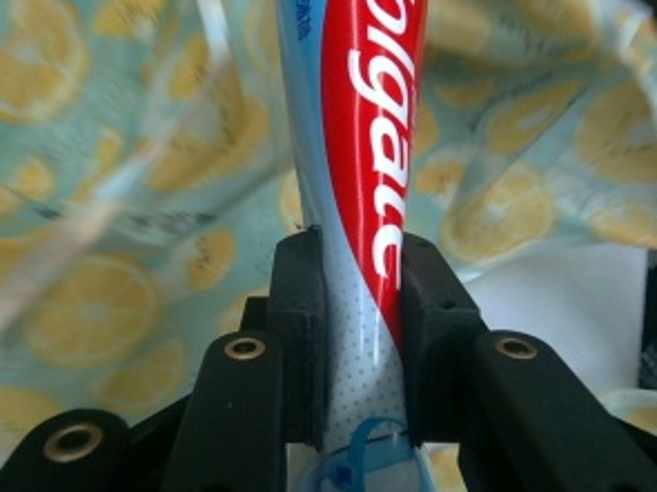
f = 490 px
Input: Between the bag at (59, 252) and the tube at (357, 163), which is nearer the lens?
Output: That would be the tube.
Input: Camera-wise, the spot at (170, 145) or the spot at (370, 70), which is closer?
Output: The spot at (370, 70) is nearer.
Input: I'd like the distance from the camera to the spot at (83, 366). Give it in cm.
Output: The depth is 17.1 cm.
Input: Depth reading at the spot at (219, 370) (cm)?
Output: It's 6.6 cm away.
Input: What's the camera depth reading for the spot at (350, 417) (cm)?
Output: Estimated at 8.0 cm.
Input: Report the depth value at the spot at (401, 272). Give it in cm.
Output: I'd say 9.0 cm.
